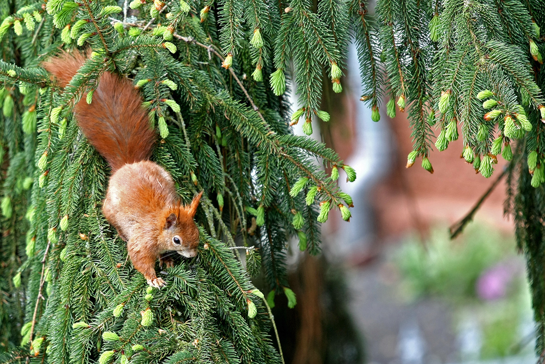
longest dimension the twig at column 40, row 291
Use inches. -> 5.1 inches
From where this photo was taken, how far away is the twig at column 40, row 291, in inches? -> 37.2 inches
